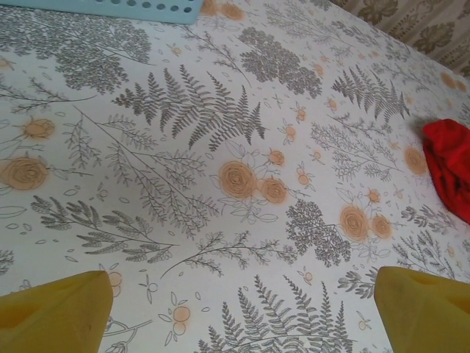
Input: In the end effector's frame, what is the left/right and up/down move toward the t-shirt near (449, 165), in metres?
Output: 0.296 to the right and 0.088 down
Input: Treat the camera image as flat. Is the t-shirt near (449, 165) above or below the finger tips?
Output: above
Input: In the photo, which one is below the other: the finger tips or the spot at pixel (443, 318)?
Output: the spot at pixel (443, 318)
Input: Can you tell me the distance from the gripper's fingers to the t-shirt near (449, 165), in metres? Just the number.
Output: 0.428
